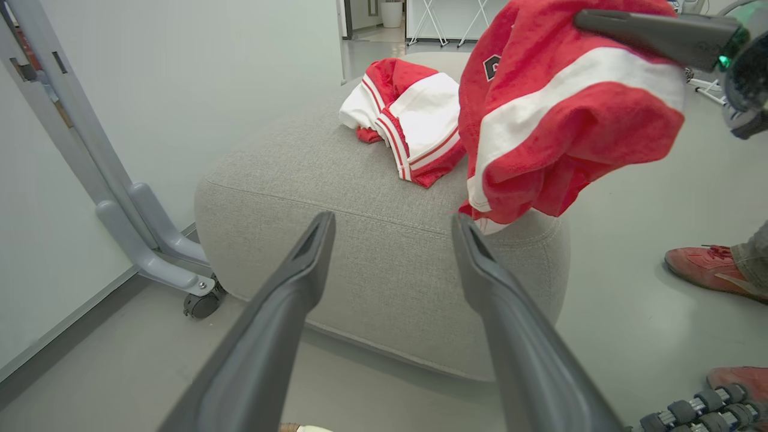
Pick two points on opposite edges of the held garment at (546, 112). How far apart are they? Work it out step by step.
Physical size ≈ 14.3 cm
Edge pixels: (459, 112), (682, 112)
Size in pixels = 682 − 459 = 223 px
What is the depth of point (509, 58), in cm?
19.3
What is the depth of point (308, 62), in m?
1.05
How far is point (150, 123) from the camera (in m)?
0.60
